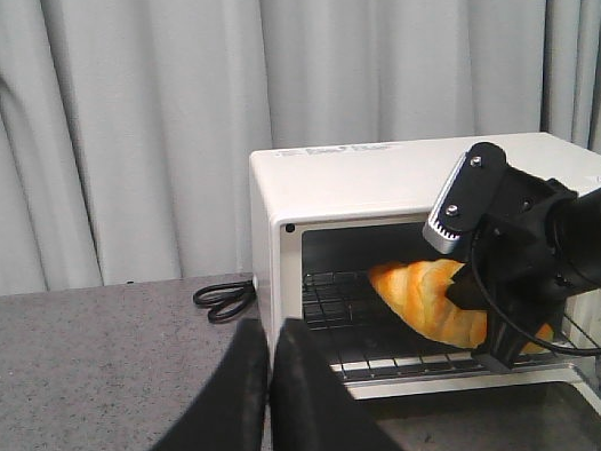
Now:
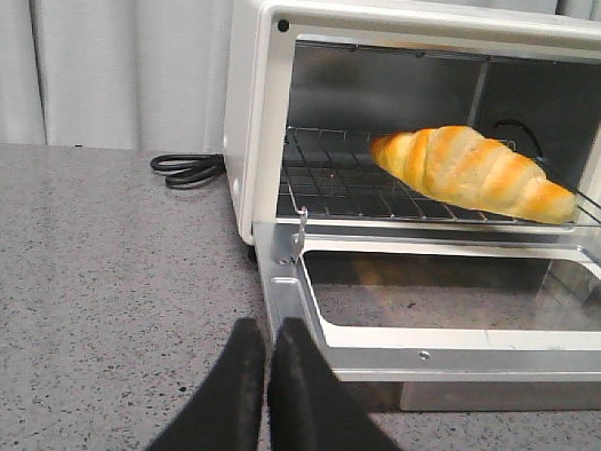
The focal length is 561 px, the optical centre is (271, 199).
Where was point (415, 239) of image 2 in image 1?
[424, 376]
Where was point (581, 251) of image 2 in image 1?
[572, 369]
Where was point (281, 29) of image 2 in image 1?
[288, 230]
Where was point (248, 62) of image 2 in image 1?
[265, 247]
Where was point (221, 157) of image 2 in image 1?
[252, 285]
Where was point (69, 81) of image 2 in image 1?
[117, 231]
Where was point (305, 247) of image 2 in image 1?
hidden
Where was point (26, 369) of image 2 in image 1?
out of view
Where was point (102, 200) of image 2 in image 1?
[156, 346]
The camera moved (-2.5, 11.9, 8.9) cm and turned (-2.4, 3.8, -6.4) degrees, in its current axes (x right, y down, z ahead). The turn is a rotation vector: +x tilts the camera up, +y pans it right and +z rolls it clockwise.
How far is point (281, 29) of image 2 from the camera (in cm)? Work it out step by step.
Match in image 1: (288, 230)
Lens distortion: small
With the camera's turn undone = (288, 230) rotated by (2.4, -3.8, 6.4) degrees = (249, 206)
Disparity in y = 206 - 29 = 177 px
Pixels from centre = 206 - 199 = 7 px
Depth = (focal length × move down - pixels from centre × move ahead) / disparity = (561 × 11.9 - 7 × 8.9) / 177 = (6675.9 - 62.3) / 177 = 6613.6 / 177 = 37.4 cm
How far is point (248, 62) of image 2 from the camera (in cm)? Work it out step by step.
Match in image 1: (265, 247)
Lens distortion: small
With the camera's turn undone = (265, 247) rotated by (2.4, -3.8, 6.4) degrees = (224, 221)
Disparity in y = 221 - 62 = 159 px
Pixels from centre = 221 - 199 = 22 px
Depth = (focal length × move down - pixels from centre × move ahead) / disparity = (561 × 11.9 - 22 × 8.9) / 159 = (6675.9 - 195.8) / 159 = 6480.1 / 159 = 40.8 cm
